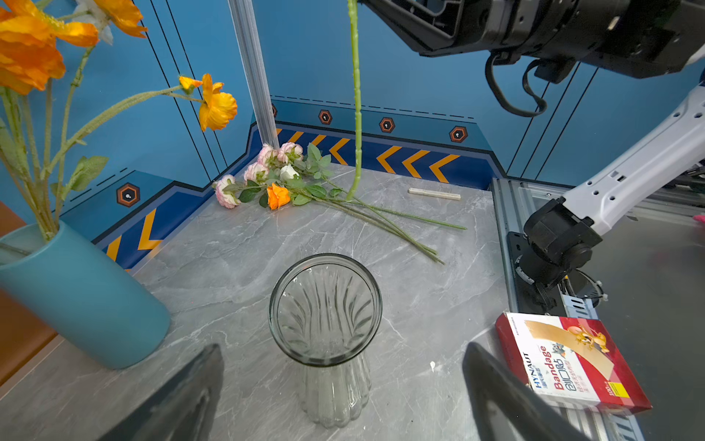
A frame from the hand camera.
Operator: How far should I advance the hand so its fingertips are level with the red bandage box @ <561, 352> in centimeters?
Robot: The red bandage box @ <561, 352>: 16.1 cm.
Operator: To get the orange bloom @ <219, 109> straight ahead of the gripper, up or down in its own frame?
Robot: For pointing at the orange bloom @ <219, 109>, the required vertical shift in gripper coordinates is up.
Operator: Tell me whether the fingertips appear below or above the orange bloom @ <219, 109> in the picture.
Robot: The fingertips appear below the orange bloom @ <219, 109> in the picture.
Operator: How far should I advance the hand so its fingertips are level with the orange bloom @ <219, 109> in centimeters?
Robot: The orange bloom @ <219, 109>: 30.6 cm.
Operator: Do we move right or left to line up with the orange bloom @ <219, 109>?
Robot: Left, that's it.
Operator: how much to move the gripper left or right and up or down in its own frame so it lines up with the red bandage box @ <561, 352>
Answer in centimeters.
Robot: It's 30.6 cm to the right and 22.4 cm down.
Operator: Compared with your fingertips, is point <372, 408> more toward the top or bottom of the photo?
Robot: Point <372, 408> is nearer the bottom of the photo than the fingertips.
